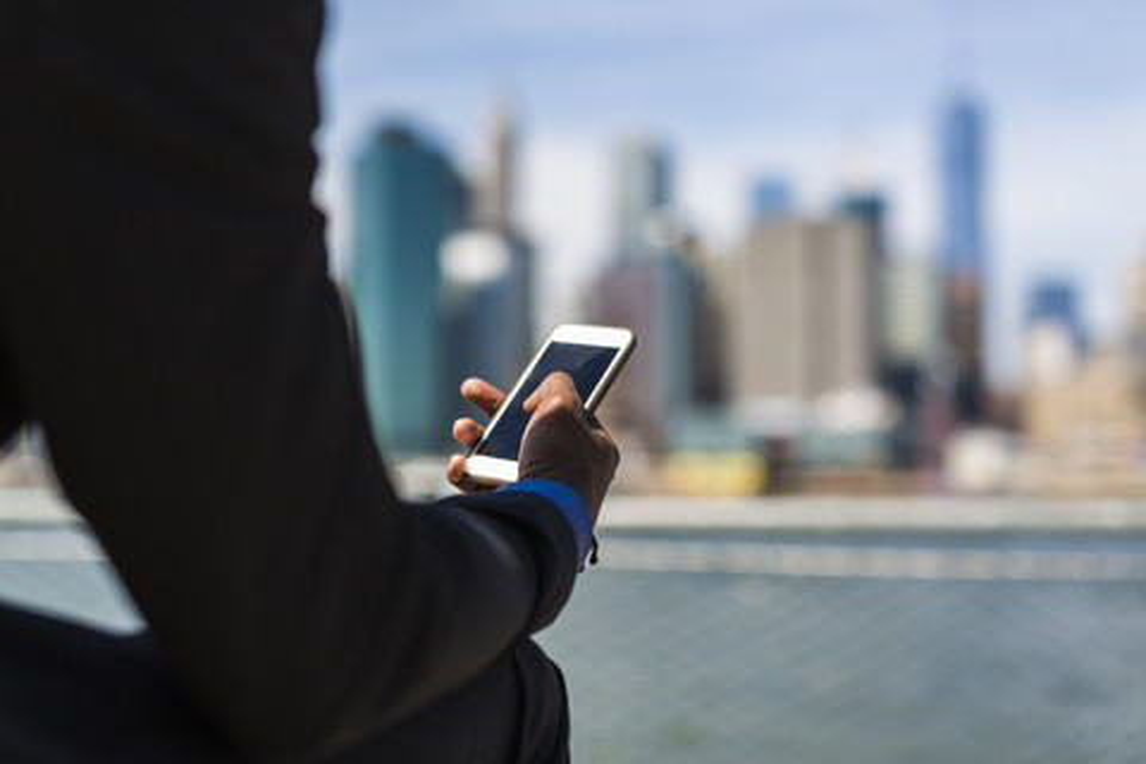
Question: What's the camera depth reading for the point at [1, 13]? [centimetres] Format: JSON
Answer: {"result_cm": 73.3}

Question: What's nearer the camera in this picture, the smartphone near [552, 356] or the point at [134, 113]? Format: JSON
Answer: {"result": "point at [134, 113]"}

Question: Depth estimate for the phone screen near [545, 366], please. [centimetres] Format: JSON
Answer: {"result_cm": 111.1}

Question: Estimate the distance that separates the smartphone near [552, 356] and the phone screen near [545, 366]. [centimetres] Format: JSON
Answer: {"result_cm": 1.0}

